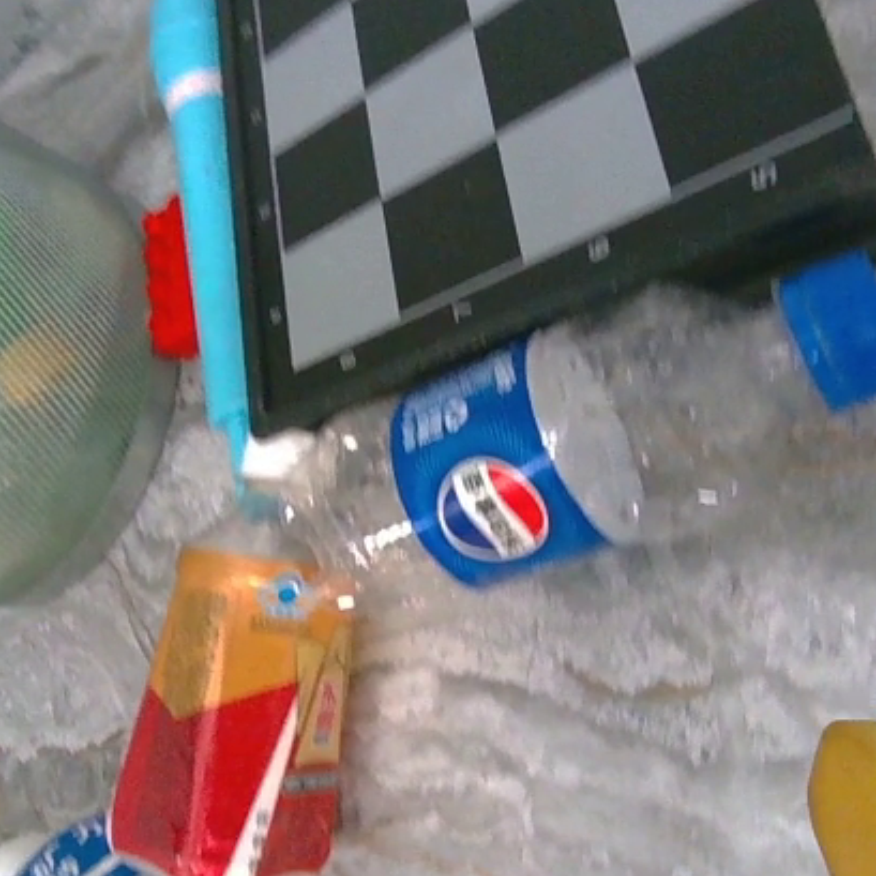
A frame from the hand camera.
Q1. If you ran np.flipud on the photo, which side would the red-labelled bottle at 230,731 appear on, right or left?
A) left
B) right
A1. A) left

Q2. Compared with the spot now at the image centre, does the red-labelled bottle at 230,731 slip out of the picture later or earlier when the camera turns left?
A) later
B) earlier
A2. A) later

